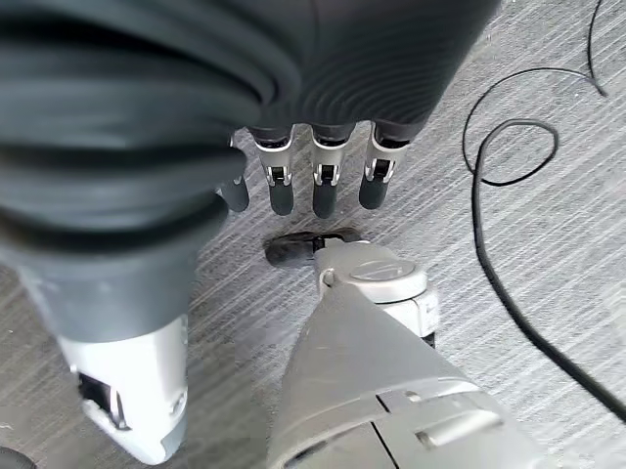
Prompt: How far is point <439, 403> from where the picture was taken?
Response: 119 mm

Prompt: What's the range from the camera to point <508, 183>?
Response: 542 mm

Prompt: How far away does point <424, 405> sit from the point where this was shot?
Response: 119 mm

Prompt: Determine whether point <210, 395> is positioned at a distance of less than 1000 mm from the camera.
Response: yes

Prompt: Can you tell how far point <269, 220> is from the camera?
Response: 577 mm

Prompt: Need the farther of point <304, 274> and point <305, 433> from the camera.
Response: point <304, 274>

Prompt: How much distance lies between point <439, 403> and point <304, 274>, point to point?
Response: 474 mm

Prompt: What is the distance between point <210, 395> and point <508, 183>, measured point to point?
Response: 698 mm

